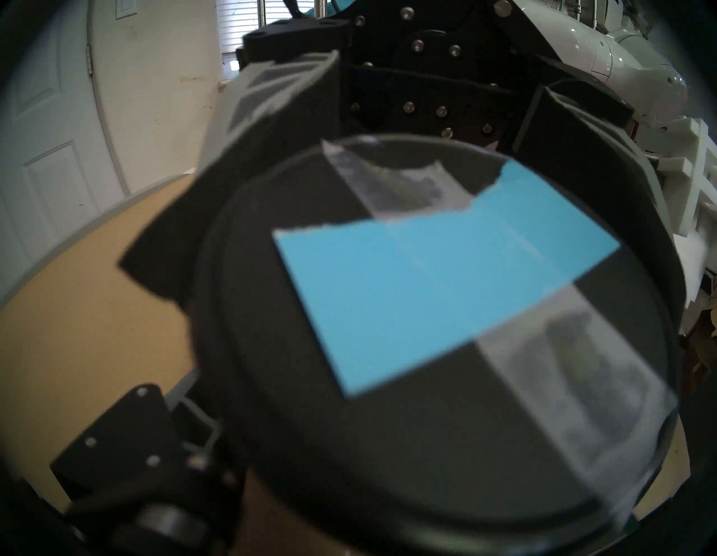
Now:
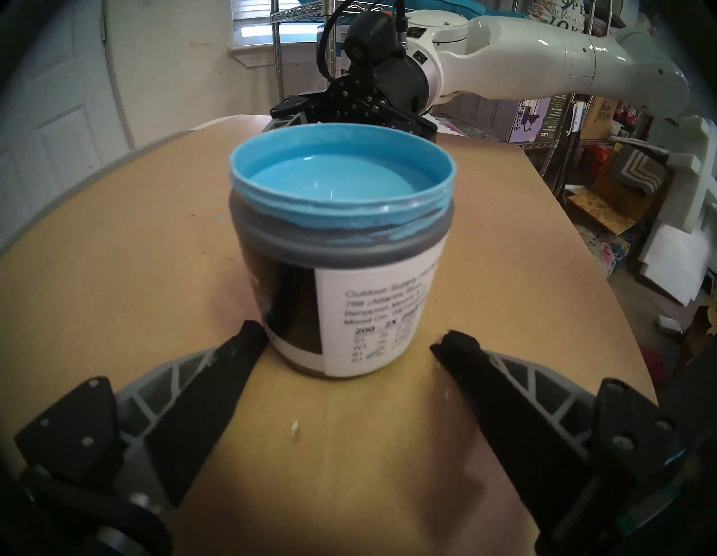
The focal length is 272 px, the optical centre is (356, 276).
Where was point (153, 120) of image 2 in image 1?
[145, 157]
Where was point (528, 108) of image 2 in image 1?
hidden
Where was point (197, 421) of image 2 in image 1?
on the gripper
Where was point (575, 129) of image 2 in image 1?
hidden
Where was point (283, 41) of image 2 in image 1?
hidden
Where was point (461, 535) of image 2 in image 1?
out of view
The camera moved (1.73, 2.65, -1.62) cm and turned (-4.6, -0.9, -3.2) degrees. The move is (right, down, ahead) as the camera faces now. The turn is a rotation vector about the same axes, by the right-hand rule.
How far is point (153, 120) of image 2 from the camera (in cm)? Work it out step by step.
In image 1: (145, 157)
Lens distortion: too large to triangulate
Depth by eye ~ 78.8 cm
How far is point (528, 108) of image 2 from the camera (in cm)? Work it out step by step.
In image 1: hidden, so can't triangulate
Depth by eye ~ 97.1 cm
